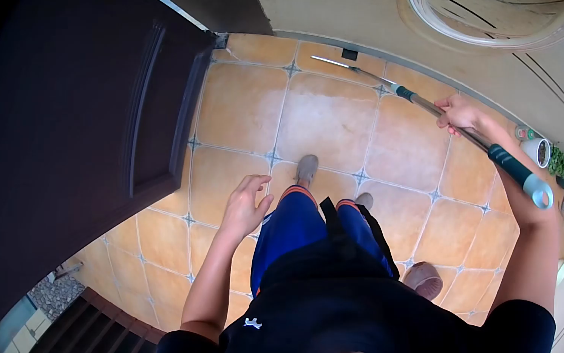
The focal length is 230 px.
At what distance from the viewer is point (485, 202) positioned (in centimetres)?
111.5

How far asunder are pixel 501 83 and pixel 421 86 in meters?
0.470

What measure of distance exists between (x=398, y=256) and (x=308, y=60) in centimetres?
131.0

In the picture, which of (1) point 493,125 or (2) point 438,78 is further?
(2) point 438,78

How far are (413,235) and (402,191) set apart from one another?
12.66 inches

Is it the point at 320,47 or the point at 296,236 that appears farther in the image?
the point at 320,47

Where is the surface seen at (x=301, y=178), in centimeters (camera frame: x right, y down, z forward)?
(10.3, 1.2, 120.0)

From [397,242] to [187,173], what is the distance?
53.84 inches

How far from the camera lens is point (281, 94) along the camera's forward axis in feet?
3.973

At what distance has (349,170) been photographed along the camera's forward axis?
1.227 meters

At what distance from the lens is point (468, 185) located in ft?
3.657

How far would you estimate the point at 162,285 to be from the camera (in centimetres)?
158.3

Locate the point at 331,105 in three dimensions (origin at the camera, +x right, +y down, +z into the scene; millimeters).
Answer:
(254, -380, 1177)

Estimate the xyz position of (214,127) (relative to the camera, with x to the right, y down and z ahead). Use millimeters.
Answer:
(-397, -290, 1299)

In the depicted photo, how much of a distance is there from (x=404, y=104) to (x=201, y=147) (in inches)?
46.82

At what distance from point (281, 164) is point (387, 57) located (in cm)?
84.8

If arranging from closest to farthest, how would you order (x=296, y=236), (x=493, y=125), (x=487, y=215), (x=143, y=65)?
(x=493, y=125), (x=296, y=236), (x=143, y=65), (x=487, y=215)

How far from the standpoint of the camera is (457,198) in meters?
1.142

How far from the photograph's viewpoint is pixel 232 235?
381 millimetres

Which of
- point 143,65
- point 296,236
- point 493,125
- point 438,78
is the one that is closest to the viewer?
point 493,125

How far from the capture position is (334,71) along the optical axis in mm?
1117

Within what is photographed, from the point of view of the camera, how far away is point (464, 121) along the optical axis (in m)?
0.298

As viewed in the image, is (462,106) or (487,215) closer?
(462,106)
